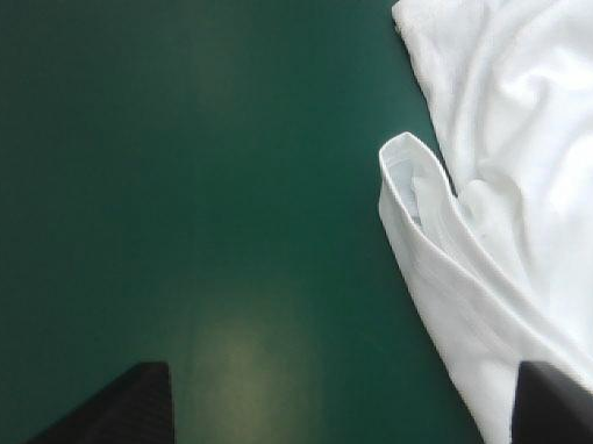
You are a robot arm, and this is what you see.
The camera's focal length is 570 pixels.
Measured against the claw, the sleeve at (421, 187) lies right.
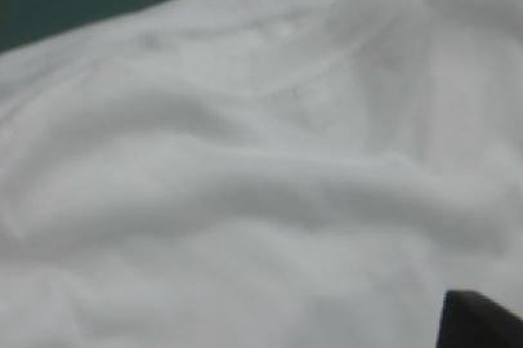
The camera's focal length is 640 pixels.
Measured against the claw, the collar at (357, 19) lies right.
